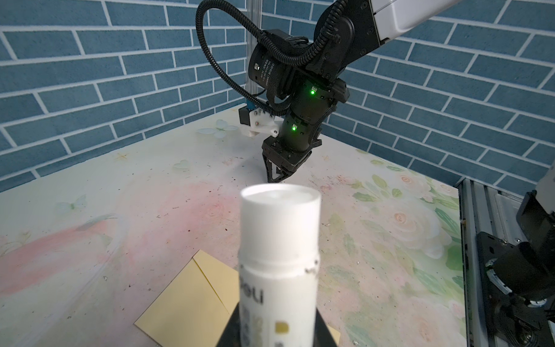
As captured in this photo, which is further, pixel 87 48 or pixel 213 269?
pixel 87 48

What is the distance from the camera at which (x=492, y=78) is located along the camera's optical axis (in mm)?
463

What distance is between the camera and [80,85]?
41.0 cm

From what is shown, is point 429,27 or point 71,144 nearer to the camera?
point 71,144

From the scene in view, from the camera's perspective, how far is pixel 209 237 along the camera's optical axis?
1.080ft

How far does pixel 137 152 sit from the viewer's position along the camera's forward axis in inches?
18.91

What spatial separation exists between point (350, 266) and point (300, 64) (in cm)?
28.2

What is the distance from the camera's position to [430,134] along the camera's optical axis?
562mm

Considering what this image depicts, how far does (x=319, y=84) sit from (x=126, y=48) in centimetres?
43.9

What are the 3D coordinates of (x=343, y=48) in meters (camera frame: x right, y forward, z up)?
(0.070, 0.230, 0.122)

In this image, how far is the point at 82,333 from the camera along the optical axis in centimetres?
21.5

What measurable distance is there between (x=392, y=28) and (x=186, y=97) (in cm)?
55.4

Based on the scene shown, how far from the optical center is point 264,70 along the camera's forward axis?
0.938 ft

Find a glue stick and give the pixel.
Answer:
(279, 244)

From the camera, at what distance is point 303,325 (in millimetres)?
57

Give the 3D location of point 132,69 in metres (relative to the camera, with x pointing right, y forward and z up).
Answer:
(-0.327, 0.474, 0.215)

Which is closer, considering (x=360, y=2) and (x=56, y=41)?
(x=360, y=2)

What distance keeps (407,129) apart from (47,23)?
31.00 inches
